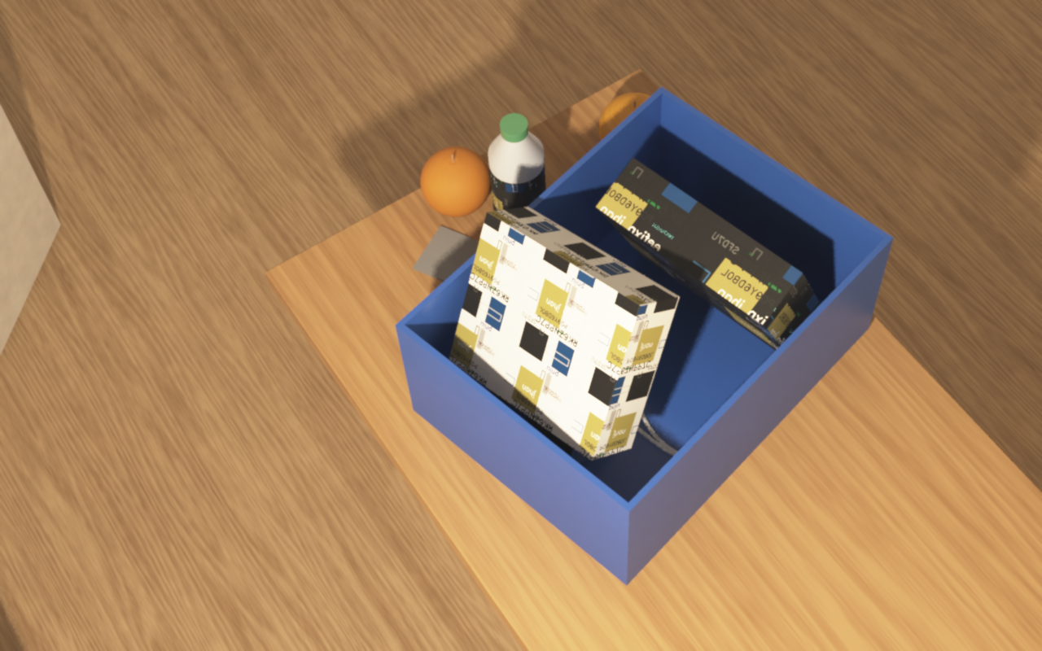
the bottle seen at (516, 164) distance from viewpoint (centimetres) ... 168
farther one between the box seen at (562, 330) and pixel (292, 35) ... pixel (292, 35)
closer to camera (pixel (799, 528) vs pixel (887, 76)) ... pixel (799, 528)
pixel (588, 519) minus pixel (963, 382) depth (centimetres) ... -93
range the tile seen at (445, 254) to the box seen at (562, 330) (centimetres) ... 33
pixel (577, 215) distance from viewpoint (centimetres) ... 167
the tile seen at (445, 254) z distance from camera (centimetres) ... 176
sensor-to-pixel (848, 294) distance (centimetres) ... 154
